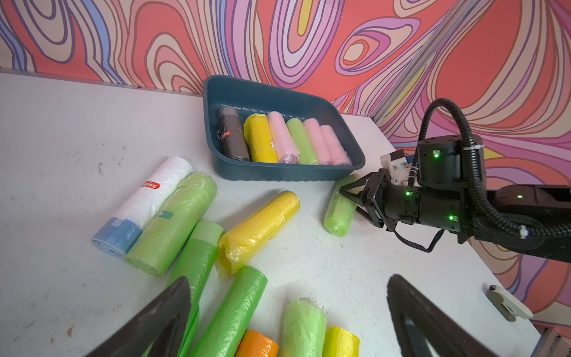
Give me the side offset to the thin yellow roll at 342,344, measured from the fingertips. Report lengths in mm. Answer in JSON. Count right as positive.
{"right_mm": 70}

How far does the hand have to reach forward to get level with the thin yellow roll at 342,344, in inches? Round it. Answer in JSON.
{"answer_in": 3}

